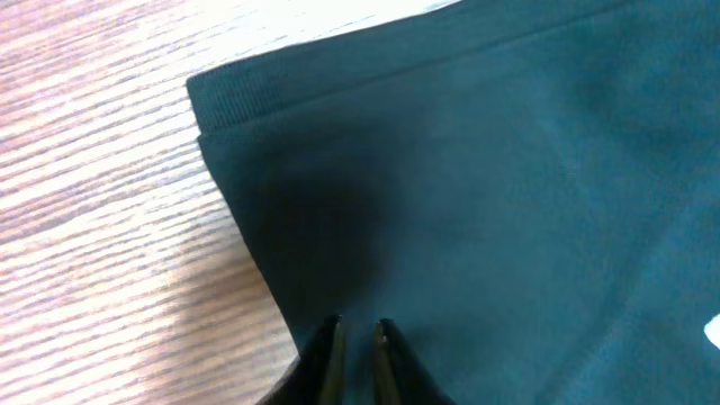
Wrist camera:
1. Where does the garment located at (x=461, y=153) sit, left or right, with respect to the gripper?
Right.
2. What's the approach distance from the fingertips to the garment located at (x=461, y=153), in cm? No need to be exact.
4 centimeters.
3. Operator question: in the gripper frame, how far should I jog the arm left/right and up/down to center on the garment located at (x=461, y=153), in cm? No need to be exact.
3 centimeters to the right, then 4 centimeters up.
